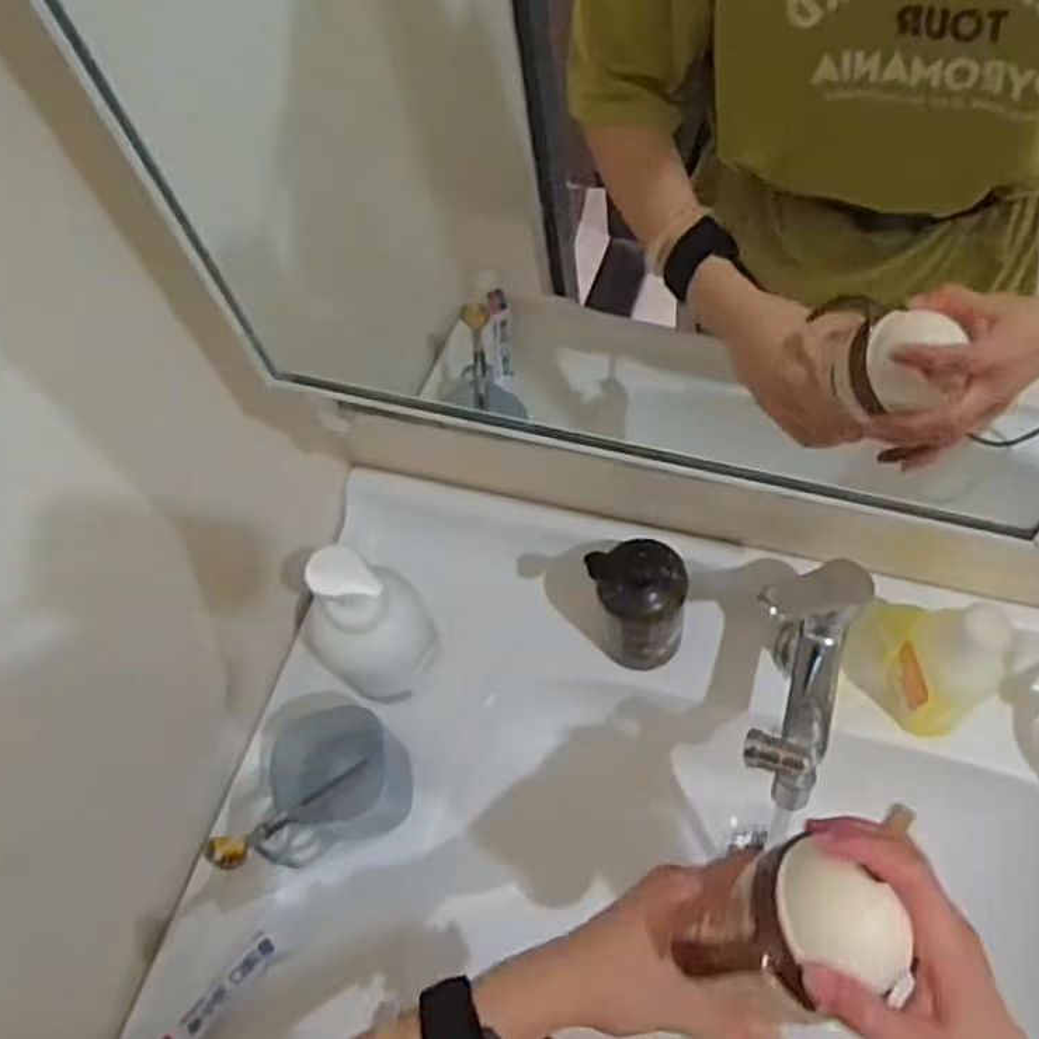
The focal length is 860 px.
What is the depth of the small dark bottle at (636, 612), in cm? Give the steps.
Edges: (637, 538), (638, 671)
Real span ≈ 10.0 cm
Span in pixels = √((638 − 637)² + (671 − 538)²) = 133 px
Depth = focal length × real span ÷ span in pixels = 860 × 10.0 ÷ 133 = 64.7 cm
